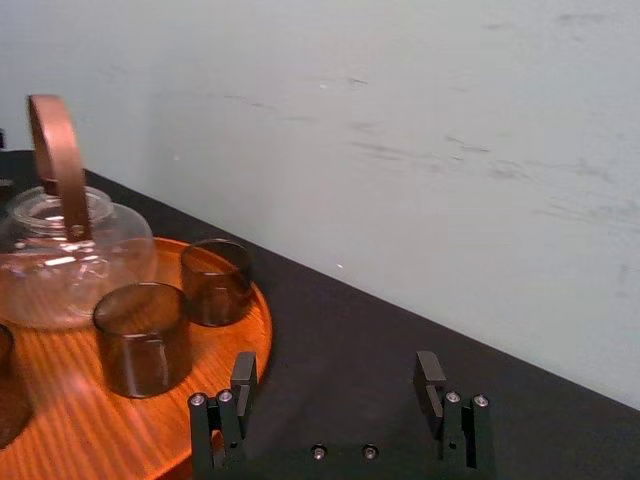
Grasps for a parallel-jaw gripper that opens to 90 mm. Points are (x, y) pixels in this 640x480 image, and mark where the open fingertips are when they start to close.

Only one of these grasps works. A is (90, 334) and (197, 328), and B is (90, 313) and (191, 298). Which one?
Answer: A

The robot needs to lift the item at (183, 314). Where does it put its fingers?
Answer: [[80, 347], [202, 328]]

